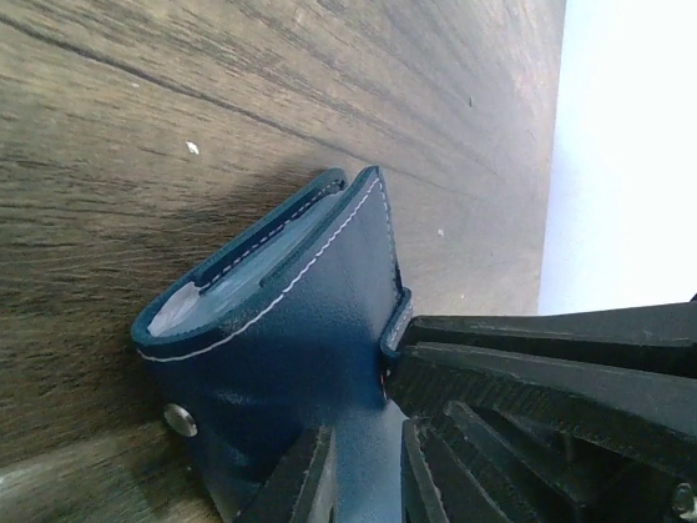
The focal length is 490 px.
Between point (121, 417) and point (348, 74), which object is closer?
point (121, 417)

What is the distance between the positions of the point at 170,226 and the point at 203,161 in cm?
1.4

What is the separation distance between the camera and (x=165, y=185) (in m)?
0.082

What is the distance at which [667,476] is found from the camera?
0.095 metres

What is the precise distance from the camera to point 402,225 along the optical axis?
0.180m

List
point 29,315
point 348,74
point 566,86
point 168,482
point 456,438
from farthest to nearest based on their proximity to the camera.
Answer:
point 566,86, point 348,74, point 456,438, point 168,482, point 29,315

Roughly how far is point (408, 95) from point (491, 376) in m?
0.110

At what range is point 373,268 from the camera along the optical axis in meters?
0.114

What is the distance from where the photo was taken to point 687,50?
0.606 meters

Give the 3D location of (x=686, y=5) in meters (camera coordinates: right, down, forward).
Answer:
(0.427, -0.323, 0.606)

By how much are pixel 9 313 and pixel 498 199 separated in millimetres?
313

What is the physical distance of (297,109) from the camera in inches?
4.48

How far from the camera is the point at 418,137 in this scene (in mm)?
187

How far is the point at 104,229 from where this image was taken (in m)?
0.072

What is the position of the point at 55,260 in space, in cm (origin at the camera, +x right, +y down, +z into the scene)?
(-3.9, 0.0, 6.6)

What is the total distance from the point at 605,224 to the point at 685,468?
0.645m

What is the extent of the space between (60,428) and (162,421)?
0.019 meters

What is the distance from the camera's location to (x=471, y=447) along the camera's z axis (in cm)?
11.1

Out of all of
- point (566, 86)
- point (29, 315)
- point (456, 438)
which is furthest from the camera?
point (566, 86)

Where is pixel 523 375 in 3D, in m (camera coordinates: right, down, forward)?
(0.037, 0.024, 0.101)

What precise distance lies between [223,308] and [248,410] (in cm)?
1.7

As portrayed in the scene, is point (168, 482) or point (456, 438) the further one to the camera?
point (456, 438)
